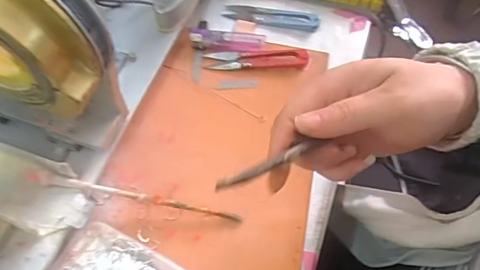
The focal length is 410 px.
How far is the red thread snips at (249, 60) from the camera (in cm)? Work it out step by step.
Edges: (203, 61), (309, 57)
True span ≈ 10.7 cm
Apparent span = √((309 − 203)² + (61 − 57)²) = 106 px
Distance = focal length × true span / apparent span = 410 × 10.7 / 106 = 41.4 cm
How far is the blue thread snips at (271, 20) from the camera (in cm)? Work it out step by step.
Edges: (223, 11), (319, 24)
True span ≈ 10.4 cm
Apparent span = √((319 − 223)² + (24 − 11)²) = 97 px
Distance = focal length × true span / apparent span = 410 × 10.4 / 97 = 44.0 cm
